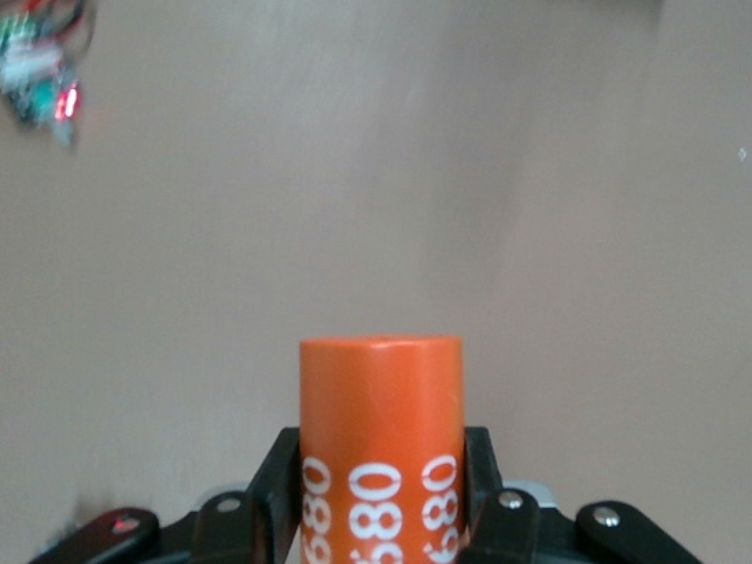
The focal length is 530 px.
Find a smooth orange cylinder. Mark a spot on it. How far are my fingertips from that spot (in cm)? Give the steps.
Where the fingertips would meet: at (385, 455), depth ≈ 16.4 cm
Smooth orange cylinder: at (382, 395), depth ≈ 12.6 cm
Forward = object depth - fingertip depth = 12.6 - 16.4 = -3.8 cm
Right of the fingertips ≈ 0.2 cm
Down from the fingertips ≈ -2.9 cm
Straight-line distance = √(forward² + right² + down²) = √((-3.8)² + 0.2² + (-2.9)²) = 4.8 cm
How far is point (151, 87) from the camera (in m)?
0.301
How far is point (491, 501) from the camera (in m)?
0.114
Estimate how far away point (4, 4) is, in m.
0.289
